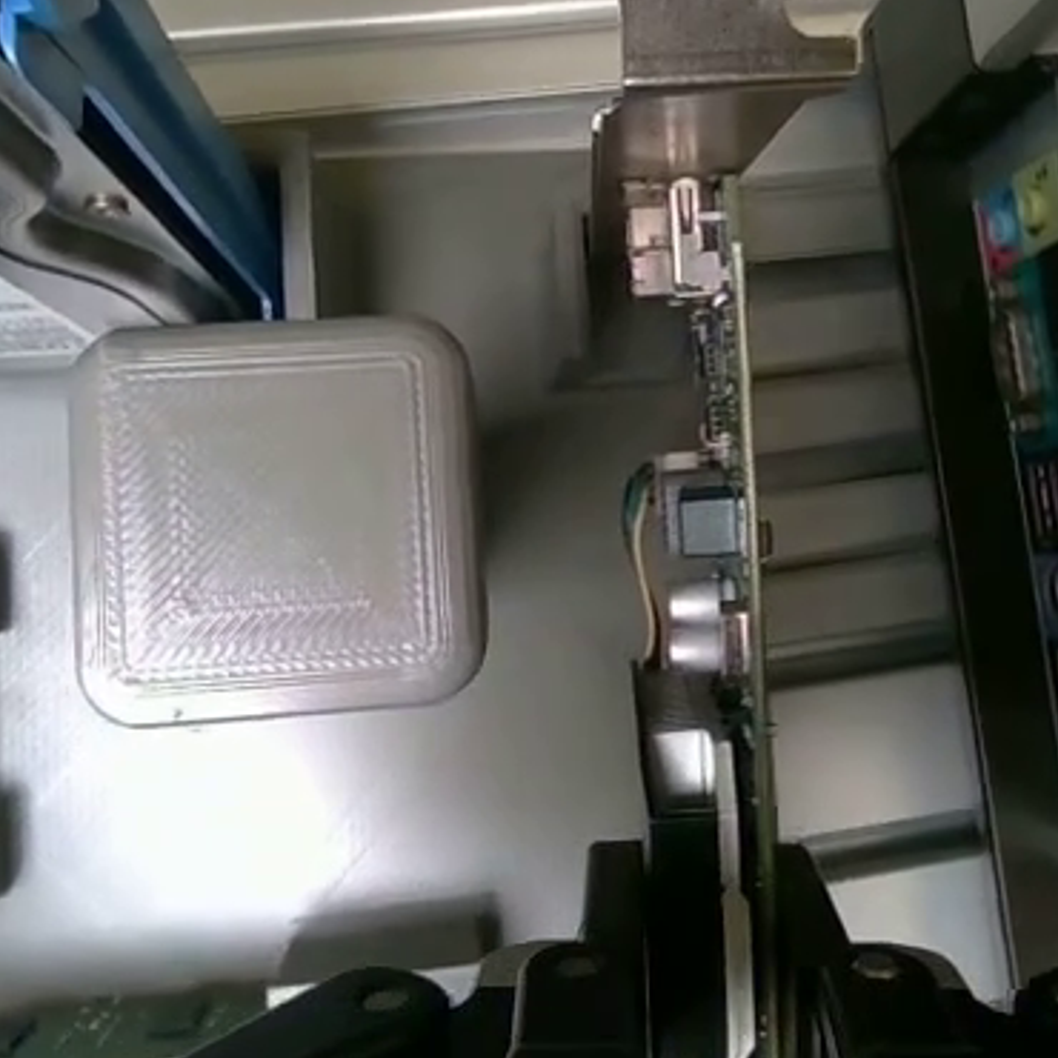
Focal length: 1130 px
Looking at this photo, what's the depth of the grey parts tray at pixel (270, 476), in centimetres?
about 8.3 cm
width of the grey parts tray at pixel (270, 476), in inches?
about 1.1 in
